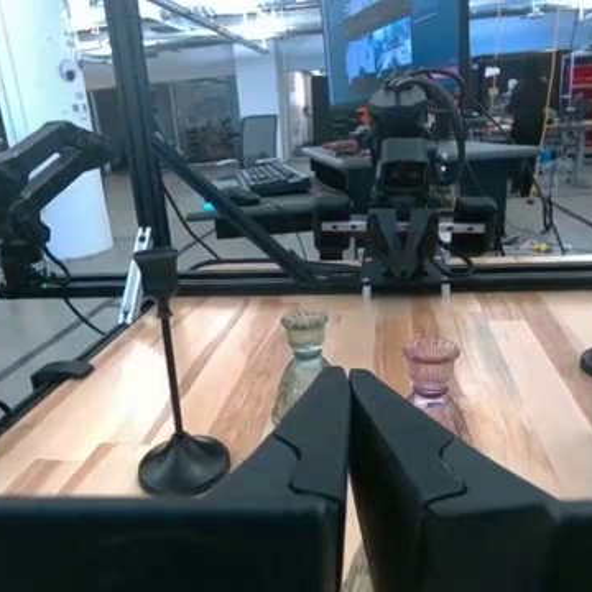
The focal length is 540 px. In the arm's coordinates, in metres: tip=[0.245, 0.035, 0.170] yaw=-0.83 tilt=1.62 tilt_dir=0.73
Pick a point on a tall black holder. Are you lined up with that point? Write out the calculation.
Tall black holder: pixel (185, 466)
Where the gripper would land if lowered straight down: below the image
Error right in the image ≈ -0.105 m
Error up in the image ≈ 0.232 m
Image right, in the arm's axes = (cos(yaw), sin(yaw)) = (cos(-0.83), sin(-0.83)) = (0.675, -0.738)
Image up, in the arm's axes = (-sin(yaw), cos(yaw)) = (0.738, 0.675)
Move = error right · image right + error up · image up = -0.105 · (0.675, -0.738) + 0.232 · (0.738, 0.675) = (0.100, 0.234) m
New position = tip + move = (0.245, 0.035) + (0.100, 0.234) = (0.345, 0.269) m
Distance to move = √(0.100² + 0.234²) = 0.254 m
Lined up (within 0.02 m)? 0.254 ≥ 0.02, so no
